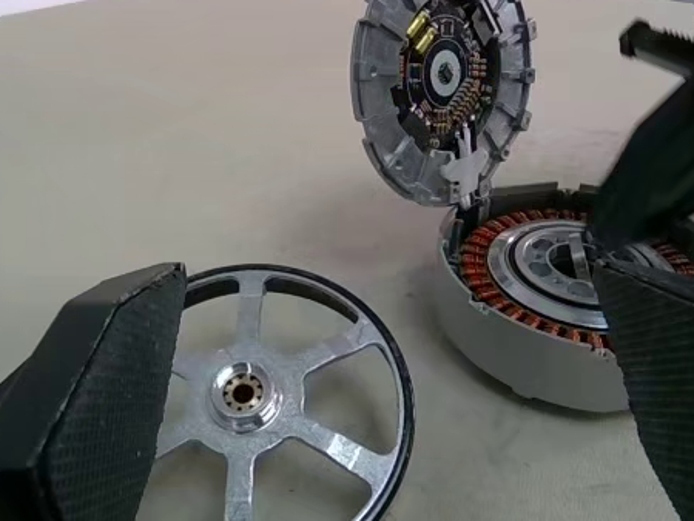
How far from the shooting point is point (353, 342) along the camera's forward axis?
0.156m

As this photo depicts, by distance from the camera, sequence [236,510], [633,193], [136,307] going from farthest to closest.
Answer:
[633,193]
[236,510]
[136,307]

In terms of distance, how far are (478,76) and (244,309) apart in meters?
0.118

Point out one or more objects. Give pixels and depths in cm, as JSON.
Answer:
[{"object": "spoked rotor", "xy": [249, 427], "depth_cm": 13.9}]

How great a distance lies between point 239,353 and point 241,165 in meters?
0.169

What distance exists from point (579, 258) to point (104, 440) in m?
0.165

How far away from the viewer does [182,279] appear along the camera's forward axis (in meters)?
0.103

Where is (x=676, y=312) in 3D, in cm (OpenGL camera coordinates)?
(4.3, -0.7, -8.1)

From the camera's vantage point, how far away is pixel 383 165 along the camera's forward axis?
0.186 metres

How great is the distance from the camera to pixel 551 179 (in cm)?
29.0

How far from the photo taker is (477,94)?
8.37 inches

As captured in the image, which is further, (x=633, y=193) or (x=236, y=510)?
(x=633, y=193)

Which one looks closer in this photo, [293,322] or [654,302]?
[654,302]

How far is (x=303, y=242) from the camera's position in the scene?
24.6cm

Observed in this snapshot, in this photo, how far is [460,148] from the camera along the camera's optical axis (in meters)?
0.210

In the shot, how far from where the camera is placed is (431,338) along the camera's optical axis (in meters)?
0.200

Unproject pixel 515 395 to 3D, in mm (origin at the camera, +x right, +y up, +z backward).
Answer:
(49, -39, -180)

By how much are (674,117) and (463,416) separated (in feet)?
0.348
